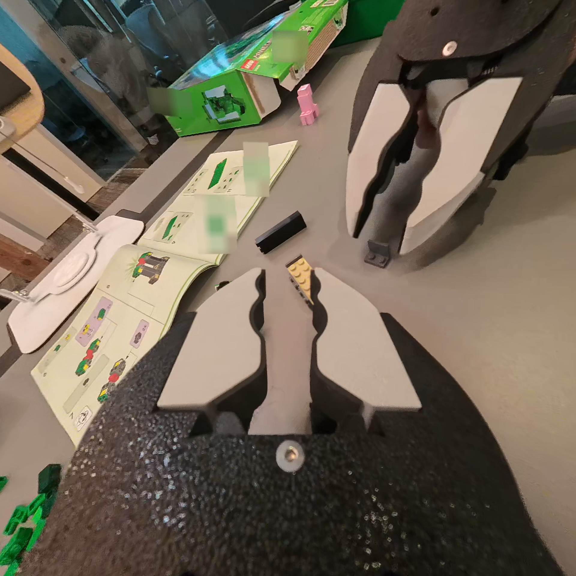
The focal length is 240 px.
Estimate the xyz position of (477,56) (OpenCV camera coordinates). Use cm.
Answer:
(9.2, -11.3, 11.7)

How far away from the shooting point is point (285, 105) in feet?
1.34

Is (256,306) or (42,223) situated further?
(42,223)

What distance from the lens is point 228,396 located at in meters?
0.07

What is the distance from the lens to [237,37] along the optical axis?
1.583 feet

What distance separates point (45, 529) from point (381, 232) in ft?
0.69

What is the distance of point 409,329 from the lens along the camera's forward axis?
14.8 centimetres

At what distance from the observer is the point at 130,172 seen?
9.576 ft

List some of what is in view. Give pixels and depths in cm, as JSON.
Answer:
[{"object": "green cardboard box", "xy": [224, 93], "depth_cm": 38.7}, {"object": "open pale green instruction booklet", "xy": [149, 299], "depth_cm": 24.8}]

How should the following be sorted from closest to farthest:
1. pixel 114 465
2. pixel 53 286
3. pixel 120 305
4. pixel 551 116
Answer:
1. pixel 114 465
2. pixel 551 116
3. pixel 120 305
4. pixel 53 286

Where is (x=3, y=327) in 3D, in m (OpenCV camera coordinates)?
(-0.442, 0.061, 0.376)

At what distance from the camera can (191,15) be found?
2.59 m

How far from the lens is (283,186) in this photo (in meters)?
0.28

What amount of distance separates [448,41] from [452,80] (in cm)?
2.1

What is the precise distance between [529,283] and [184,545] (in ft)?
0.61

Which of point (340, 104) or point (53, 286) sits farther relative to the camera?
point (53, 286)

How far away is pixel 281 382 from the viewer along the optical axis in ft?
0.53

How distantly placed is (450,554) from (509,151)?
189 millimetres
